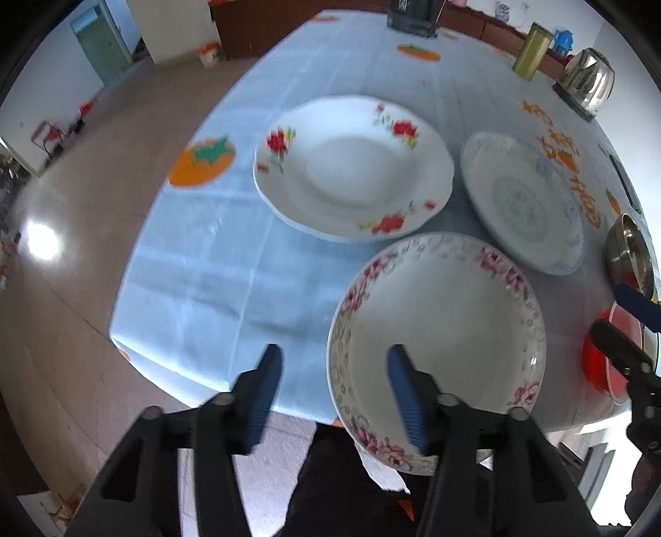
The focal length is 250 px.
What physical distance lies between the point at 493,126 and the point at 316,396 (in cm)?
39.4

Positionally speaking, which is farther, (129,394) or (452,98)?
(129,394)

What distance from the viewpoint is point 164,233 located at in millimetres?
213

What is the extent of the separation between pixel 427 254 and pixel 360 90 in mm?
255

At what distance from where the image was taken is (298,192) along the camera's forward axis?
0.678 ft

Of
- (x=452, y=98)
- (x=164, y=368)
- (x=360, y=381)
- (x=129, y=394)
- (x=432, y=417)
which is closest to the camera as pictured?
(x=432, y=417)

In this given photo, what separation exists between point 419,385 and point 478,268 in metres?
0.137

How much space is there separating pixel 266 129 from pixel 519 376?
353 mm

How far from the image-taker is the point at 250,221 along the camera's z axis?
0.212 meters

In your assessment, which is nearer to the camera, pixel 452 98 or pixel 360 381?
pixel 360 381

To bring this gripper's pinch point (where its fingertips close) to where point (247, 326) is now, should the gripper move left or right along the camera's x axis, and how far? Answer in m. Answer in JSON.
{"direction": "left", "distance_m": 0.066}

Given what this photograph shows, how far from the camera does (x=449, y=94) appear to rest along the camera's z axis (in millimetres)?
270

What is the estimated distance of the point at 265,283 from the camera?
19.5 cm

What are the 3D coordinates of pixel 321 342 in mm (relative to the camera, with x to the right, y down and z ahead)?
(-8, 42, 182)

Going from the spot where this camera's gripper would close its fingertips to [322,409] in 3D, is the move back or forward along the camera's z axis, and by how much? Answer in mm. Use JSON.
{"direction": "forward", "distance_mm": 39}

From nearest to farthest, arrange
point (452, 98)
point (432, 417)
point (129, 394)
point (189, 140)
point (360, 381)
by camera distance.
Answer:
point (432, 417)
point (360, 381)
point (452, 98)
point (129, 394)
point (189, 140)

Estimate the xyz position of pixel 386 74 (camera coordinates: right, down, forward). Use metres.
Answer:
(0.082, -0.321, 0.282)

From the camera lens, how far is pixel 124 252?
3.652 feet

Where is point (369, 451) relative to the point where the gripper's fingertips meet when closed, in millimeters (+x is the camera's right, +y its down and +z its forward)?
(23, 68, 1)

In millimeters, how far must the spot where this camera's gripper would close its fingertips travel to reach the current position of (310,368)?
56

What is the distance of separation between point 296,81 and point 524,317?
39.9 centimetres

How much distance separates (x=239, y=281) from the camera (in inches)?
7.74

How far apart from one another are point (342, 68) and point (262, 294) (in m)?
0.360

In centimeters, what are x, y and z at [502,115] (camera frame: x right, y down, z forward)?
(26.4, -26.4, 26.2)

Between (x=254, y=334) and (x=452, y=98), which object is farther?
(x=452, y=98)

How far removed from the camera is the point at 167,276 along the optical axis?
0.200 metres

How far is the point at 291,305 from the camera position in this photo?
19.0 cm
